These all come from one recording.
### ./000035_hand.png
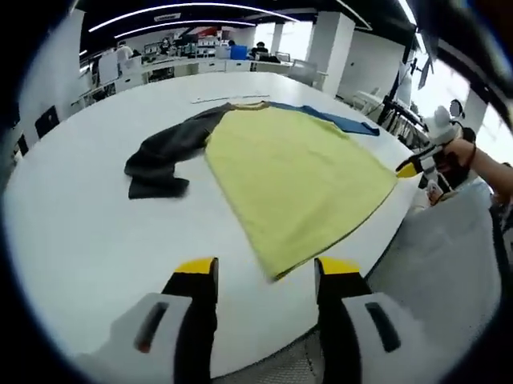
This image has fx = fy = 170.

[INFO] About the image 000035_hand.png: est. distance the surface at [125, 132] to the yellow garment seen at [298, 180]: 44.1 centimetres.
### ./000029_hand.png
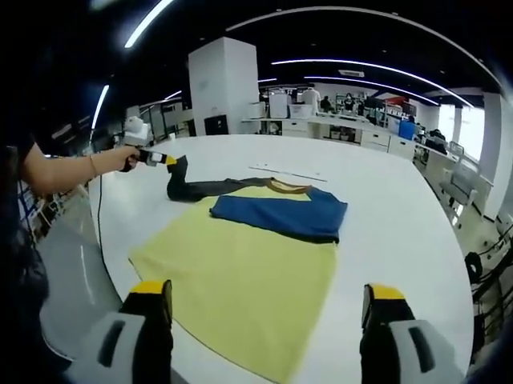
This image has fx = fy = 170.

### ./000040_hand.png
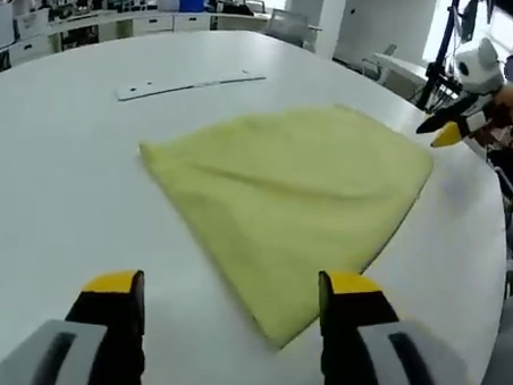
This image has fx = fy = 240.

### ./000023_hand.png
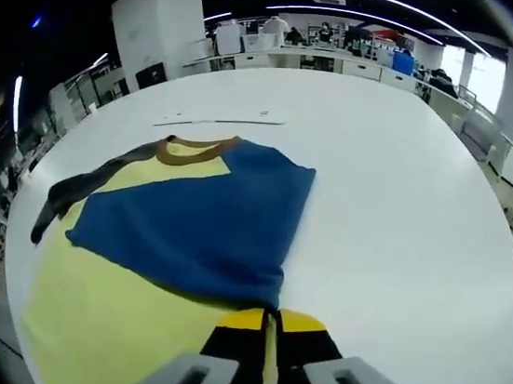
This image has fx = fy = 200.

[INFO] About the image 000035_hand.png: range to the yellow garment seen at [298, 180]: 25.1 centimetres.
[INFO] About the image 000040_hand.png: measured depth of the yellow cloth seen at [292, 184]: 22.5 centimetres.
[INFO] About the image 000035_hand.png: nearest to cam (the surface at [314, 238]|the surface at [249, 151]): The surface at [314, 238].
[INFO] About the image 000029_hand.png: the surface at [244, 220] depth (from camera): 34.4 centimetres.
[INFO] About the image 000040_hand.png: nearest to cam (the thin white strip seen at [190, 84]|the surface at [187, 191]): The surface at [187, 191].
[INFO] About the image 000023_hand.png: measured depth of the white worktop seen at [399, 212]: 16.2 centimetres.
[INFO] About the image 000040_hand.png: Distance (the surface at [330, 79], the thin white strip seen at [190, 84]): 35.1 centimetres.
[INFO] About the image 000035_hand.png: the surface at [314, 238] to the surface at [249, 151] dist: 17.6 centimetres.
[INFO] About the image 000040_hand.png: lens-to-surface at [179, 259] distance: 15.8 centimetres.
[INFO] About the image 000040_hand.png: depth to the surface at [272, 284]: 15.6 centimetres.
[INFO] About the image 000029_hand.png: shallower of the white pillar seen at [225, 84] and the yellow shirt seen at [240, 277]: The yellow shirt.
